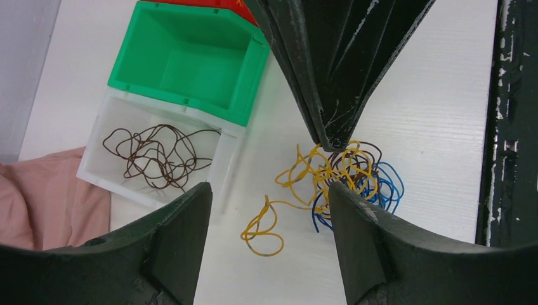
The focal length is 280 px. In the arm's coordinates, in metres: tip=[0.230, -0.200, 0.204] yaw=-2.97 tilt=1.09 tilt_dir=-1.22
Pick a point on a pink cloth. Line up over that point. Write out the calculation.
Pink cloth: pixel (54, 208)
Where the gripper would land: (322, 195)
Error right in the image ~ -0.408 m
Error up in the image ~ -0.014 m
Image right, in the arm's axes = (cos(yaw), sin(yaw)) = (cos(-2.97), sin(-2.97)) = (-0.985, -0.171)
Image up, in the arm's axes = (-sin(yaw), cos(yaw)) = (0.171, -0.985)
Move = error right * image right + error up * image up = -0.408 * (-0.985, -0.171) + (-0.014) * (0.171, -0.985) = (0.399, 0.084) m
New position = tip + move = (0.230, -0.200) + (0.399, 0.084) = (0.629, -0.116) m
Length of the move = sqrt(0.399**2 + 0.084**2) = 0.408 m
Lined up already (within 0.02 m)? 0.408 >= 0.02, so no
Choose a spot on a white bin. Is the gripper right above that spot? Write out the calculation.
White bin: pixel (133, 112)
Where the gripper would land: (322, 195)
Error right in the image ~ -0.243 m
Error up in the image ~ 0.113 m
Image right, in the arm's axes = (cos(yaw), sin(yaw)) = (cos(-2.97), sin(-2.97)) = (-0.985, -0.171)
Image up, in the arm's axes = (-sin(yaw), cos(yaw)) = (0.171, -0.985)
Move = error right * image right + error up * image up = -0.243 * (-0.985, -0.171) + 0.113 * (0.171, -0.985) = (0.259, -0.070) m
New position = tip + move = (0.230, -0.200) + (0.259, -0.070) = (0.489, -0.270) m
Length of the move = sqrt(0.259**2 + (-0.070)**2) = 0.268 m
Lined up (within 0.02 m)? 0.268 >= 0.02, so no
